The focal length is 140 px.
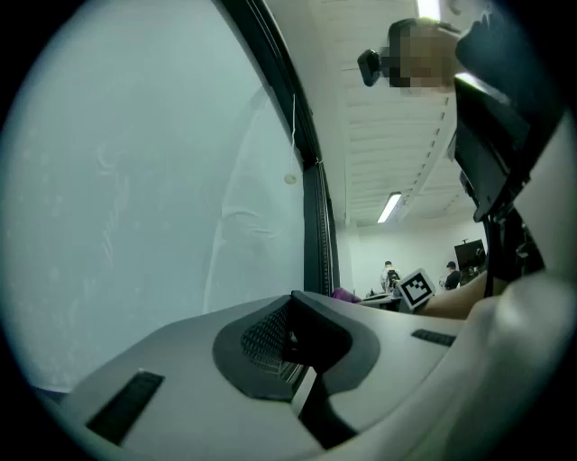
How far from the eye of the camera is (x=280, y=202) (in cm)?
34.5

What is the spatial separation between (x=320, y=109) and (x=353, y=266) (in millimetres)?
2782

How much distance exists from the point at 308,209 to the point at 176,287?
52.7 cm

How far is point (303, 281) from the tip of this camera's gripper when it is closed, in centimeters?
37.1

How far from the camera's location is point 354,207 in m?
2.787

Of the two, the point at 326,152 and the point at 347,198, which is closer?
the point at 326,152

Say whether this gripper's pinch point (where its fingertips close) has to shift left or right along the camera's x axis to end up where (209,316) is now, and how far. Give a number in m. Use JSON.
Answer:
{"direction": "left", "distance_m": 0.057}

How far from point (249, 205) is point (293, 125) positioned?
49.0 centimetres

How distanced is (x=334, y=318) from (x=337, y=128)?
1.764 metres

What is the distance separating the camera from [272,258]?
0.891 feet

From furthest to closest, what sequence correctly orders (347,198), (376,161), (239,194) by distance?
(347,198) → (376,161) → (239,194)

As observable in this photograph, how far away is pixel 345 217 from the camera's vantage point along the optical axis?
9.327 ft

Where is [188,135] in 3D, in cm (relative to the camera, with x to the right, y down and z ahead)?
(-11.0, -10.3, 10.9)

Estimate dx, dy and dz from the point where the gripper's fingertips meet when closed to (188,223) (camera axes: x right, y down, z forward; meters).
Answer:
(-0.105, -0.060, 0.003)

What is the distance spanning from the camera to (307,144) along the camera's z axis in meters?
0.586

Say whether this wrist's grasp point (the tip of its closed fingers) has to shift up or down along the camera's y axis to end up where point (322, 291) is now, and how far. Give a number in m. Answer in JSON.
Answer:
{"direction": "down", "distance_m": 0.153}

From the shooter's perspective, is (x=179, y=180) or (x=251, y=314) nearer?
(x=251, y=314)

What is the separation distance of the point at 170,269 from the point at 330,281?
18.08 inches

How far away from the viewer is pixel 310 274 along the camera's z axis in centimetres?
46.4

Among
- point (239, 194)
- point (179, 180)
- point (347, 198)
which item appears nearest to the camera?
point (179, 180)

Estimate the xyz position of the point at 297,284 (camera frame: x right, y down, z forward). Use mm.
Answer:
(23, 165, 399)

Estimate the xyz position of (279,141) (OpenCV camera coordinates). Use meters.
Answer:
(-0.035, -0.278, 0.380)

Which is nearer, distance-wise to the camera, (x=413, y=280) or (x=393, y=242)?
(x=413, y=280)

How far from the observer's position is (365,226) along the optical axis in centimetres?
312.9

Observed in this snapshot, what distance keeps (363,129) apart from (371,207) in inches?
72.25

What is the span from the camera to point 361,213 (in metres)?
2.965

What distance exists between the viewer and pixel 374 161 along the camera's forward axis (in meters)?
1.758
